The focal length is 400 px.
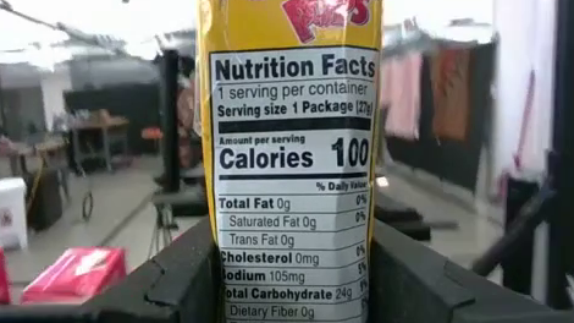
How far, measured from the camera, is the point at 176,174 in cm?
109.3

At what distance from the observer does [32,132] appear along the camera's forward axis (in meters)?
4.60

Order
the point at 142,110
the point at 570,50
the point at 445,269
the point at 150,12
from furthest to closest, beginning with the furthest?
1. the point at 142,110
2. the point at 150,12
3. the point at 570,50
4. the point at 445,269

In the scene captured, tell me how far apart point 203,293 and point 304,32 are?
0.05 meters

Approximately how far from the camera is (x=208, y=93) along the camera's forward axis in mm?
79

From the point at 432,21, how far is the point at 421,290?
16.680ft

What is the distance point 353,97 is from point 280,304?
4.5 centimetres

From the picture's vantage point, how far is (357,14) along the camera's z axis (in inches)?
3.05

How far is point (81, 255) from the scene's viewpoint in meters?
0.25

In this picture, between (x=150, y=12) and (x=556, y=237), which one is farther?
(x=150, y=12)

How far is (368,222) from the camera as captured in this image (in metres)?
0.09

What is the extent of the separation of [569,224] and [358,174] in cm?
66.3

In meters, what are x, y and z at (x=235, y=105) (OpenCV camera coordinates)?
(-0.011, -0.011, 0.079)

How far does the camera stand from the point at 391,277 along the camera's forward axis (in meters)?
0.08

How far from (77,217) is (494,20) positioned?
4.82m

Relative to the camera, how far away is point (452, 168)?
4.71 metres

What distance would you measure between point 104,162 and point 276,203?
5.54 meters

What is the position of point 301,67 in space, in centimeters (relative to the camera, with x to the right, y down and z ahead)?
(0.3, -1.8, 7.8)

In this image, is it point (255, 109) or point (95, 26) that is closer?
point (255, 109)

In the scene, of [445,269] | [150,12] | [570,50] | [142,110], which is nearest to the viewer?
[445,269]

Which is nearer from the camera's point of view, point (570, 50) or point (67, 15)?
point (570, 50)

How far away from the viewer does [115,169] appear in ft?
16.92

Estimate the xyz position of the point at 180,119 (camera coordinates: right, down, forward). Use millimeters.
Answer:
(-300, -118, 1081)
